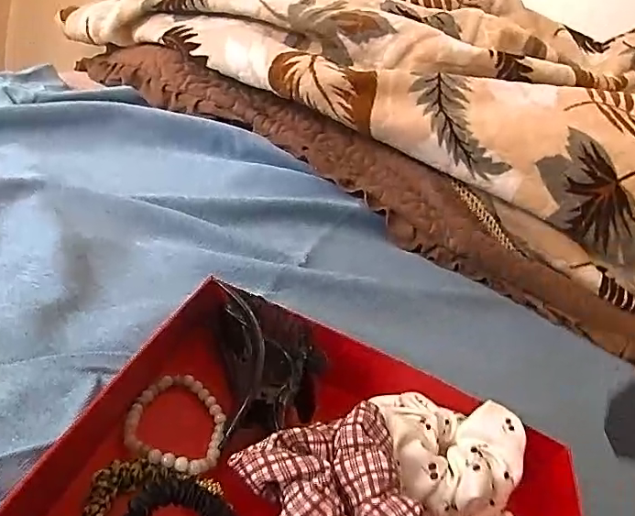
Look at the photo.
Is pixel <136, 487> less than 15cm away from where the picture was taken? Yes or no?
No

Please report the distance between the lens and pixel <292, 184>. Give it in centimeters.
54.8cm

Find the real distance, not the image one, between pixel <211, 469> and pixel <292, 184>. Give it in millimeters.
363mm

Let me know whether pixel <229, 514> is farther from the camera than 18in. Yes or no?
No

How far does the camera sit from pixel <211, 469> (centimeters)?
22.4cm

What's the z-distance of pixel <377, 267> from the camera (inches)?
19.7in

